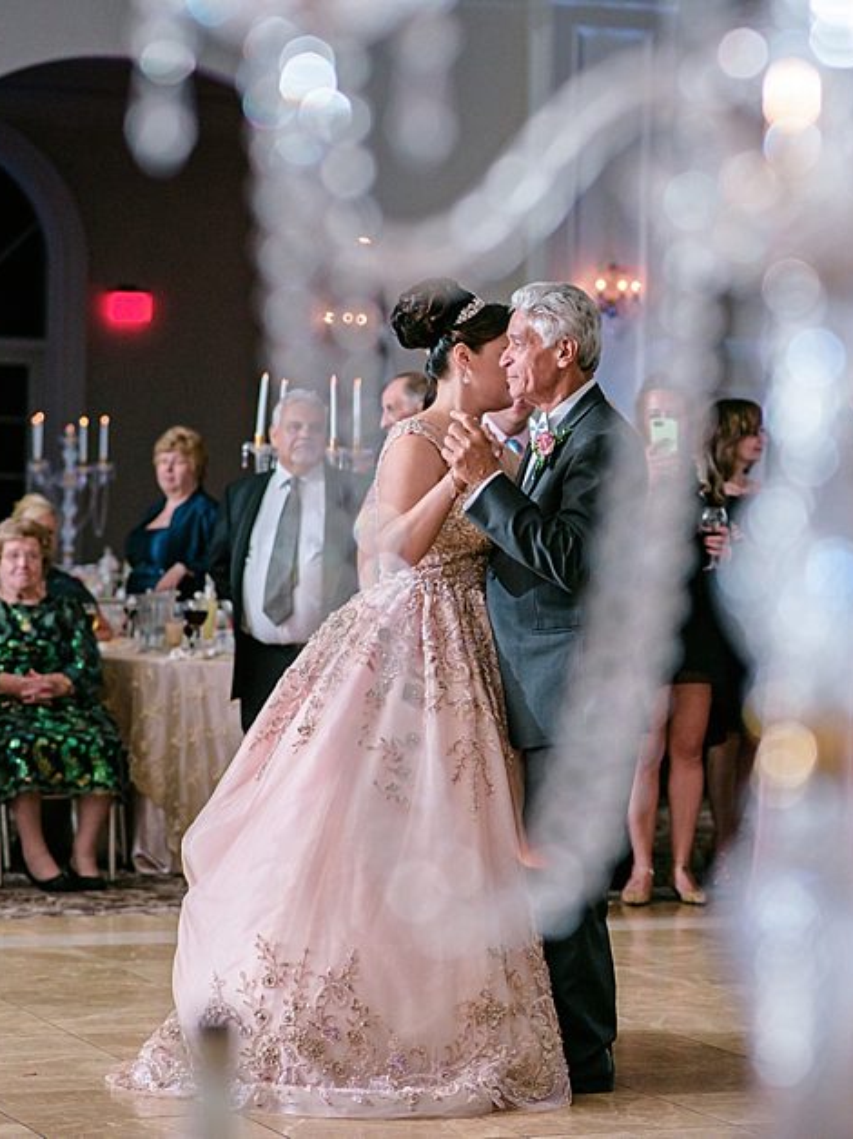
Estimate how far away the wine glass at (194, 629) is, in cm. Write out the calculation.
Edges: (195, 598), (194, 654)
True size ≈ 19.3 cm
Apparent size = √((195 − 194)² + (654 − 598)²) = 56 px
Focal length ≈ 4030 px
Distance = focal length × true size ÷ apparent size = 4030 × 19.3 ÷ 56 = 1388.9 cm
